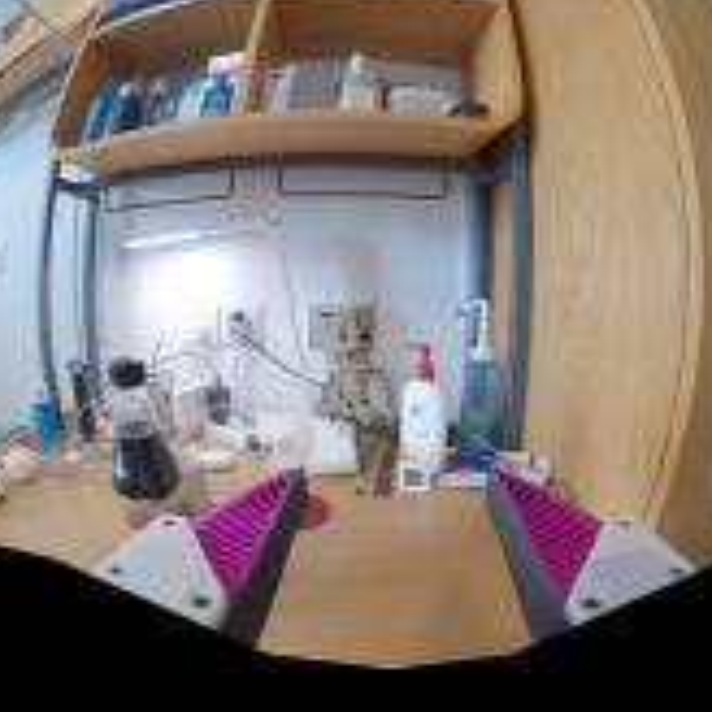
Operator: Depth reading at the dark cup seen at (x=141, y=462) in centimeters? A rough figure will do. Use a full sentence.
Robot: By my estimate, the dark cup seen at (x=141, y=462) is 23 cm from the camera.
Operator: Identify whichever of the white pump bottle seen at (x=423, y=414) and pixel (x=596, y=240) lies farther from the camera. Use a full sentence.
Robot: Ranking the white pump bottle seen at (x=423, y=414) and pixel (x=596, y=240) by depth, the farther comes out as the white pump bottle seen at (x=423, y=414).
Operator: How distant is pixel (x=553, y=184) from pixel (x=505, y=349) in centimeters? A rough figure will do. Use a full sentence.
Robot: distance from pixel (x=505, y=349) to pixel (x=553, y=184) is roughly 31 cm
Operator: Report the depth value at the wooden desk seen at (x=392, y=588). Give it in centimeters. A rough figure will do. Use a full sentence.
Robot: The wooden desk seen at (x=392, y=588) lies at roughly 33 cm from the camera.
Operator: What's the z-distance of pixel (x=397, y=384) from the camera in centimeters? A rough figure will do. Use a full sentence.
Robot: In camera coordinates, pixel (x=397, y=384) has a depth of 80 cm.
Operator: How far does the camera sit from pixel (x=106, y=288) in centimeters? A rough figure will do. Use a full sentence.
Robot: Pixel (x=106, y=288) appears at a camera distance of 74 cm.
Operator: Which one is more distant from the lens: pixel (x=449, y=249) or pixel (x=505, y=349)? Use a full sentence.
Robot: Out of pixel (x=449, y=249) and pixel (x=505, y=349), the one further from the camera is pixel (x=449, y=249).
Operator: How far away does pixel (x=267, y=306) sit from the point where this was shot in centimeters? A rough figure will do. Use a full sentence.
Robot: Pixel (x=267, y=306) is at a depth of 76 cm.
